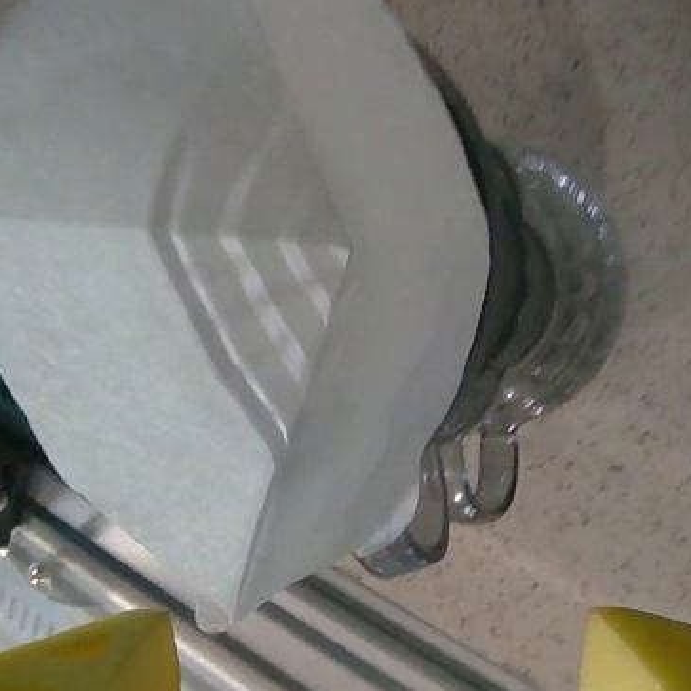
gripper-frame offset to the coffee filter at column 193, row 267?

Left 2.5 cm / up 4.0 cm / forward 2.8 cm

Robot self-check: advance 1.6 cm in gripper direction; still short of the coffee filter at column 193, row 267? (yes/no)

Yes

